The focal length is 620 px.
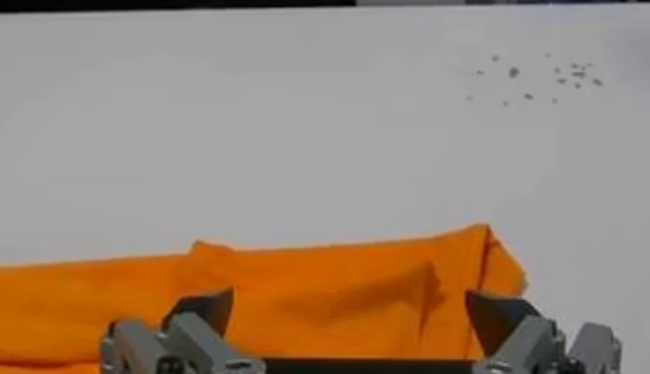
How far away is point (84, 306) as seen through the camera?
361 mm

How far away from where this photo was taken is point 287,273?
36.9cm

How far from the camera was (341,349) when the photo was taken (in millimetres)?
322

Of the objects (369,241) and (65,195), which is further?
(65,195)

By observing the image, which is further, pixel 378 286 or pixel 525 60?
pixel 525 60

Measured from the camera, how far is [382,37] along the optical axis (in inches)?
24.17

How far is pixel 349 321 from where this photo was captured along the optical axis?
0.333 metres

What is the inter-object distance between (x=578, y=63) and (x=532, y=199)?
0.198m

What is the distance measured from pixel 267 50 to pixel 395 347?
382mm

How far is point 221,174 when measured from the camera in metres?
0.457

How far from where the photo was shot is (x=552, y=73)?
0.529m

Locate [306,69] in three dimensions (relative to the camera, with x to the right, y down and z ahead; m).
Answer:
(-0.018, -0.112, 0.578)

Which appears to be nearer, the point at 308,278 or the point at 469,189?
the point at 308,278

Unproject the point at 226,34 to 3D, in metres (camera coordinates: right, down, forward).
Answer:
(-0.107, -0.166, 0.658)

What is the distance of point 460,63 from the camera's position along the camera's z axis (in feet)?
1.827

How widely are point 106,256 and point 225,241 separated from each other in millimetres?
78

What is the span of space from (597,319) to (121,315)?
0.261 metres

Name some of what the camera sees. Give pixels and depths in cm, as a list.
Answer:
- T-shirt (56, 334): 34.6 cm
